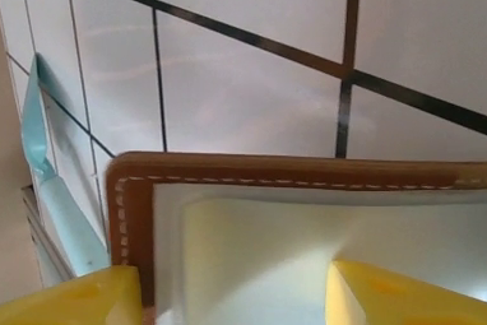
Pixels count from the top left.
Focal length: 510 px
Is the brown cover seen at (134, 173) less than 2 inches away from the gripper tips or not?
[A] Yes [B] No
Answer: [A]
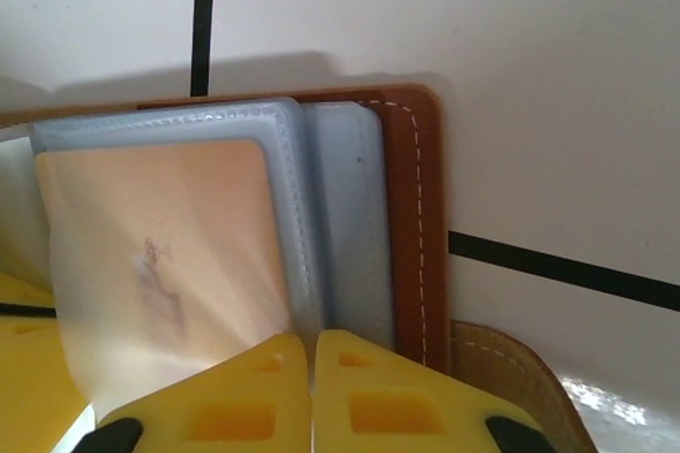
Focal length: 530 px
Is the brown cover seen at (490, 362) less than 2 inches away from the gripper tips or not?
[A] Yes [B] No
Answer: [A]
